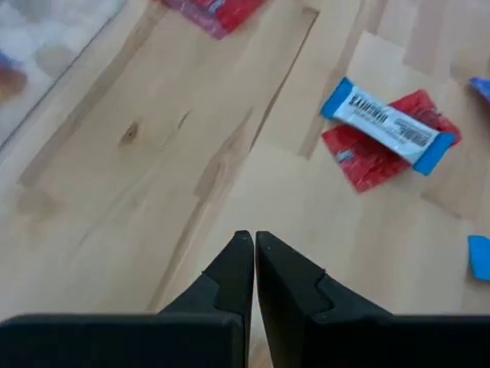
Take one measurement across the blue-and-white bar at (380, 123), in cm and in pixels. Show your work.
Actual size: about 9.3 cm
Endpoints: (328, 97), (443, 156)
Size in pixels = sqrt((443 - 328)^2 + (156 - 97)^2) = 129 px
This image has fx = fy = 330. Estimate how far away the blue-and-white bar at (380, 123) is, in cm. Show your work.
Distance from the camera = focal length * actual size / size in pixels = 330 * 9.3 / 129 = 23.8 cm
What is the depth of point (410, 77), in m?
0.293
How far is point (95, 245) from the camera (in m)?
0.211
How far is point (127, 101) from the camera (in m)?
0.252
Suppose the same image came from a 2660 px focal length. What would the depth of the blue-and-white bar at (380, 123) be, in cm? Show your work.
Distance from the camera = focal length * actual size / size in pixels = 2660 * 9.3 / 129 = 191.8 cm
